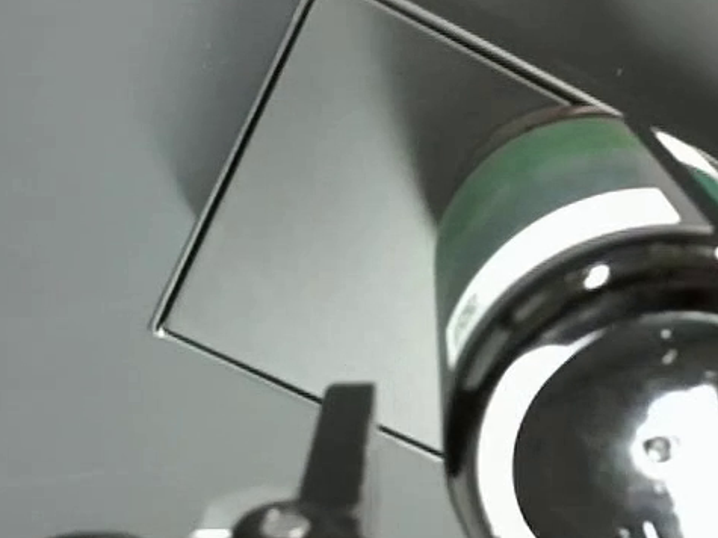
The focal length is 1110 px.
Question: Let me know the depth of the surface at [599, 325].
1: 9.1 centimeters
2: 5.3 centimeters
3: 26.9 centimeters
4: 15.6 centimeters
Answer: 4

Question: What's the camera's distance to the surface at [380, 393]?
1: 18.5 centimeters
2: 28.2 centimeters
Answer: 2

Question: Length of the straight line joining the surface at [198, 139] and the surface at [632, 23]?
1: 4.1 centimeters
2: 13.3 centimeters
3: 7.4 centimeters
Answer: 2

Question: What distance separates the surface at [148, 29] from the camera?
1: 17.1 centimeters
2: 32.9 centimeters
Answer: 2

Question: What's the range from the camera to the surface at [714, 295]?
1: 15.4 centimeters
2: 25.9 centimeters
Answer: 1

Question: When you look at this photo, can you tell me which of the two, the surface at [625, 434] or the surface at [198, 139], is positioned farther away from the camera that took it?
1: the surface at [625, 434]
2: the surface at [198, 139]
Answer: 2

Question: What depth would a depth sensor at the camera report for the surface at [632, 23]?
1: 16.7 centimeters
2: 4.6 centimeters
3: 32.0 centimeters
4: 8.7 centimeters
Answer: 3

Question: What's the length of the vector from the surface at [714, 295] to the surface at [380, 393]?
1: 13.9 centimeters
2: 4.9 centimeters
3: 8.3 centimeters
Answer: 1

